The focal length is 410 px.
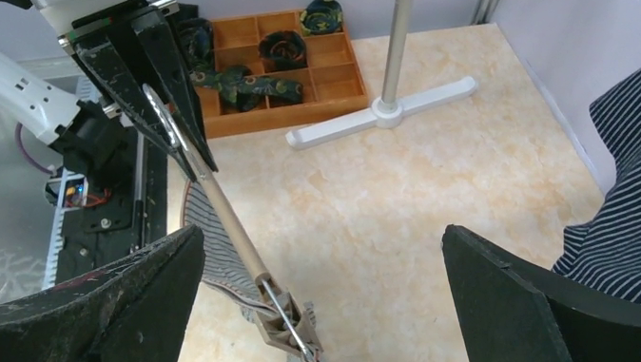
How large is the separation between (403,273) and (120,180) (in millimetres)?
466

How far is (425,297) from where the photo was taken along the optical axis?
576mm

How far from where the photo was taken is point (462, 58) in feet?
2.713

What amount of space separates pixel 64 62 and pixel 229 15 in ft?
1.109

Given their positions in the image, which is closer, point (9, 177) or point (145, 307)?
point (145, 307)

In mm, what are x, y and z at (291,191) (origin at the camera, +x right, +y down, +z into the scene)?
(-46, 17, 671)

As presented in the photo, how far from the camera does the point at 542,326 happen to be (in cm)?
8.0

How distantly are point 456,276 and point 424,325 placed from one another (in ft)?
1.521

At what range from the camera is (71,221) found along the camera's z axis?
0.638 m

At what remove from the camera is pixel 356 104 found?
72.2 centimetres

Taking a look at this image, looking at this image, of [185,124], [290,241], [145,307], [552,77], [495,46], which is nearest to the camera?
[145,307]

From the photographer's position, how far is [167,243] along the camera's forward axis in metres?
0.120

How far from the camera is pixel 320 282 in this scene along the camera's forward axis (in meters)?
0.592

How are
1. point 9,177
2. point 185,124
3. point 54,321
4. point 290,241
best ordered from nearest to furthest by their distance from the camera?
point 54,321 < point 185,124 < point 290,241 < point 9,177

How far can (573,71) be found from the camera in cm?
69.4

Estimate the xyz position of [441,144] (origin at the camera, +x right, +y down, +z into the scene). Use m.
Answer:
(0.213, -0.064, 0.714)

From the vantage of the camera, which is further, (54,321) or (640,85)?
(640,85)

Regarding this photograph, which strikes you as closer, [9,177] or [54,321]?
[54,321]

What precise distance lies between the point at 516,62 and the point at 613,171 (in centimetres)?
30.0

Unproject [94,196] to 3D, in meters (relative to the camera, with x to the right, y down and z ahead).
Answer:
(-0.351, 0.023, 0.650)

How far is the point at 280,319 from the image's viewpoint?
0.225 metres

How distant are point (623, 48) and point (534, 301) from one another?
68.6cm

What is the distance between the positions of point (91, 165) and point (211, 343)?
0.298m
